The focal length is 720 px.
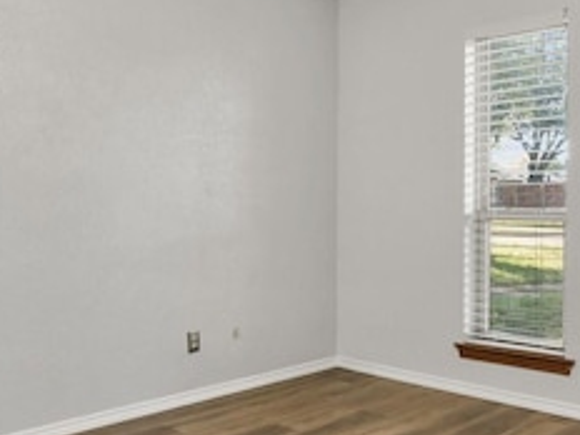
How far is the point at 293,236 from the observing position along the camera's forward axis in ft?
16.4

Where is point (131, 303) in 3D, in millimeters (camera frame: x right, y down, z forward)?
(-877, 478, 4087)

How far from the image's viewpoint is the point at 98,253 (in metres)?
3.95

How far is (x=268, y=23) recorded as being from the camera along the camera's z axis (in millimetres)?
4796

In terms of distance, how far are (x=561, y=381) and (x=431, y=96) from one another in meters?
1.96

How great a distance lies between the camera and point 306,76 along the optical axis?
5.05 metres

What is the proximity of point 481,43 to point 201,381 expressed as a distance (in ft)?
8.97

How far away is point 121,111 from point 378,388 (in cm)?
237

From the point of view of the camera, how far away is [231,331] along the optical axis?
4.62 meters

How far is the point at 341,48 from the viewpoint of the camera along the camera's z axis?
5269 mm

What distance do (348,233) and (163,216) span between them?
154cm

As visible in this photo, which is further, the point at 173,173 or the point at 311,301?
the point at 311,301

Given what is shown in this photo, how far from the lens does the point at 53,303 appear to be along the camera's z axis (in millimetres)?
3757

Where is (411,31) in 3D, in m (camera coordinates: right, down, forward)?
(0.83, -1.26, 4.83)

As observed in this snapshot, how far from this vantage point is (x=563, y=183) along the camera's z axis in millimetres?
4129

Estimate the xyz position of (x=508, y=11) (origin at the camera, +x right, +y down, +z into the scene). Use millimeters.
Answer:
(1338, -1257, 4313)

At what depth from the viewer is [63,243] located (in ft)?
12.5

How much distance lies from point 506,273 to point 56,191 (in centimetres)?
269

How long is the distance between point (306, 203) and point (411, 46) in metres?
1.30
